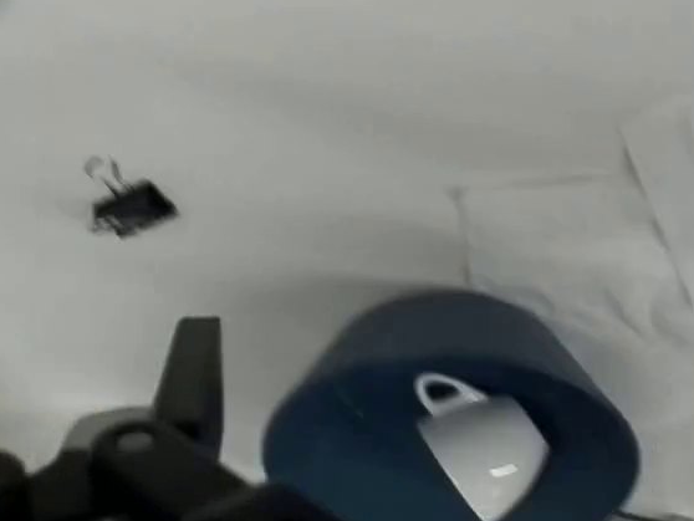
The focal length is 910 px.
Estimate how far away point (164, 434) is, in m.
0.115
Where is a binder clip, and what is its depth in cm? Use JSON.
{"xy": [136, 209], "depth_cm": 42.0}
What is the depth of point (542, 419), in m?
0.484
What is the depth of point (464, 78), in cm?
35.8
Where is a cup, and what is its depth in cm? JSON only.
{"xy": [478, 430], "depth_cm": 45.4}
